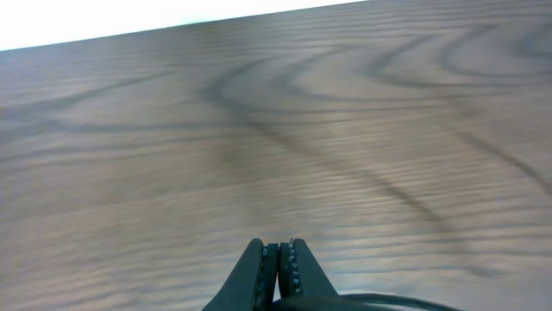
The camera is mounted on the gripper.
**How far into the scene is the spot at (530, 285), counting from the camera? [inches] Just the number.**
11.2

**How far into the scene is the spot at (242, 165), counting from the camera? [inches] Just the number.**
12.2

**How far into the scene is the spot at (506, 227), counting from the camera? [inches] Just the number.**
11.7

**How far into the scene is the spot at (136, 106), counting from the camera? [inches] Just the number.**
12.7

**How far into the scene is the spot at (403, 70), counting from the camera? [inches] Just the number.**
13.5

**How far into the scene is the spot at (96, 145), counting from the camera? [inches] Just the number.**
12.2

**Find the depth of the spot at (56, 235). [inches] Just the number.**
11.3

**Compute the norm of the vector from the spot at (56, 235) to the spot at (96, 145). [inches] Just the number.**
3.9

